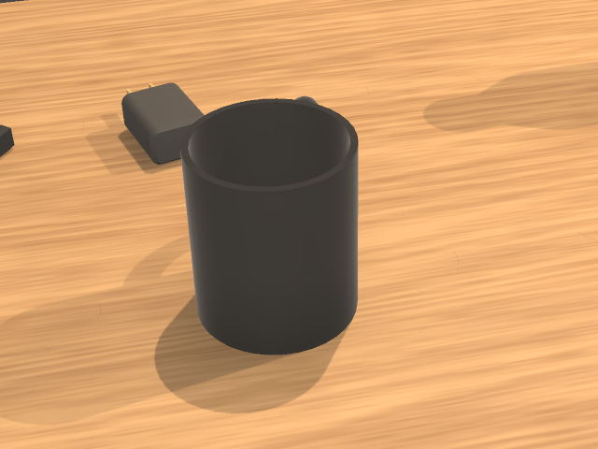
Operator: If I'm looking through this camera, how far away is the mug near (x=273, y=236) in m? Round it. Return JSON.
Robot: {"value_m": 0.40}
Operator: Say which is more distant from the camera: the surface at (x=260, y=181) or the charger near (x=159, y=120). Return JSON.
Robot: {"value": "charger near (x=159, y=120)"}
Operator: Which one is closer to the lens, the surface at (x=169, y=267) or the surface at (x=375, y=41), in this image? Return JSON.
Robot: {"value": "surface at (x=169, y=267)"}
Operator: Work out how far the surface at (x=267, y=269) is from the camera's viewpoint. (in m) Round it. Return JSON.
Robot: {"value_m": 0.41}
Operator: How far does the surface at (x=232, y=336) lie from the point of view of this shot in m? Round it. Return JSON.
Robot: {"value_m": 0.43}
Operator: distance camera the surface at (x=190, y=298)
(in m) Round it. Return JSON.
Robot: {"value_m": 0.46}
